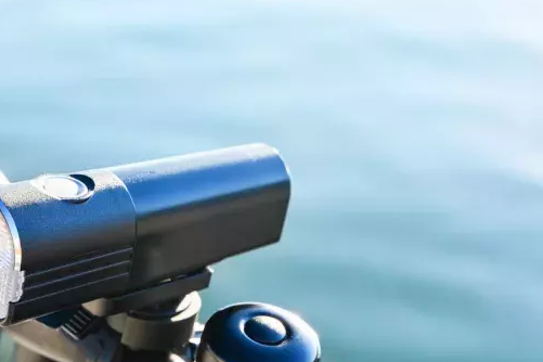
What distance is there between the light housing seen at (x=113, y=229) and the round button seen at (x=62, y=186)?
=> 1.8 centimeters
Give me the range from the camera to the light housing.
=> 35.3 centimeters
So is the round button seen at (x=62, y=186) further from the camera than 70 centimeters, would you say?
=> no
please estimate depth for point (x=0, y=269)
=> 34.4 centimeters
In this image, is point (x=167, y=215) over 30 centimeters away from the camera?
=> yes
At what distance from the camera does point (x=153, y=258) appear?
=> 37.5 centimeters
